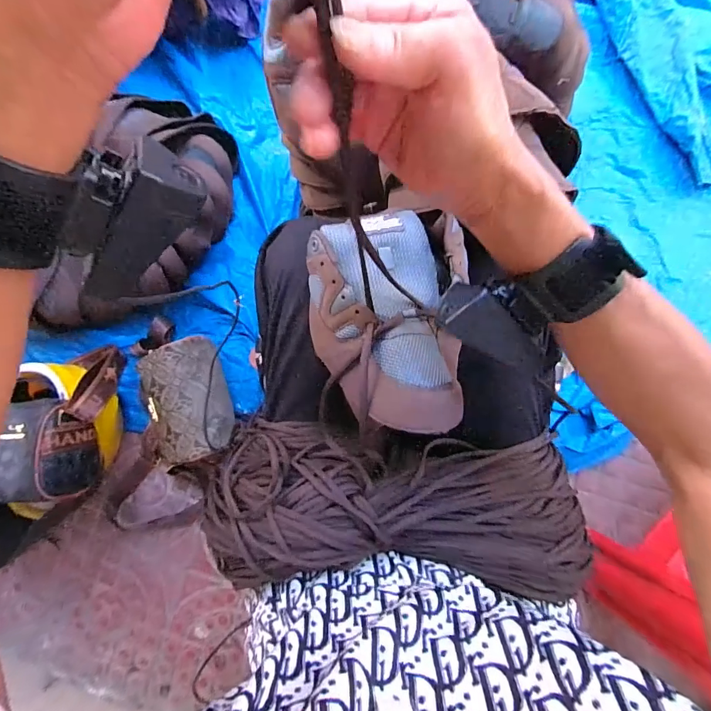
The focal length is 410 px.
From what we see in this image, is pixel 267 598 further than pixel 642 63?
No

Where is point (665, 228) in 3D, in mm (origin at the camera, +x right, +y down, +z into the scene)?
(595, -244, 786)

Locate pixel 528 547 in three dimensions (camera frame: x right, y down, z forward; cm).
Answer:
(16.0, 17.7, 37.7)

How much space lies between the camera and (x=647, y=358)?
0.725ft

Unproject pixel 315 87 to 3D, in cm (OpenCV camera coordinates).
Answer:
(-1.7, -11.3, 17.2)

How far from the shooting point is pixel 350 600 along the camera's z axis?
1.005 ft

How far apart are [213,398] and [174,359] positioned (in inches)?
3.70

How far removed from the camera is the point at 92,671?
765mm

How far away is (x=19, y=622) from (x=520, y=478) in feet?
3.171

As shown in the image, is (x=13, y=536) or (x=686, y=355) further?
(x=13, y=536)

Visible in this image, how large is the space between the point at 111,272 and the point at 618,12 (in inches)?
41.61

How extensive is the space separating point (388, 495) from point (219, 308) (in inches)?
23.41

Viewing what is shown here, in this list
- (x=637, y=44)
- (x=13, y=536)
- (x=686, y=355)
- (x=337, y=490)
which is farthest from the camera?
(x=637, y=44)

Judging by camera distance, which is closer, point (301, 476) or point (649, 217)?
point (301, 476)

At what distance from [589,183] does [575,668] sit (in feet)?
2.888

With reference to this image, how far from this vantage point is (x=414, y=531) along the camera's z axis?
0.355 metres

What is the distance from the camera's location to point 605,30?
79.2cm

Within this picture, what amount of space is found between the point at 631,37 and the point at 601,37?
52 mm

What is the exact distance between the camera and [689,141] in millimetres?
766

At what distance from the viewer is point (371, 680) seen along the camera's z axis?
9.23 inches

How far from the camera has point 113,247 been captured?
0.693 meters

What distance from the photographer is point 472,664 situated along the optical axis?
0.803 feet

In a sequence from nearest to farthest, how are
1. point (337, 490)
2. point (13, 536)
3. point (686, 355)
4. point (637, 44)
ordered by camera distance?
point (686, 355) < point (337, 490) < point (13, 536) < point (637, 44)
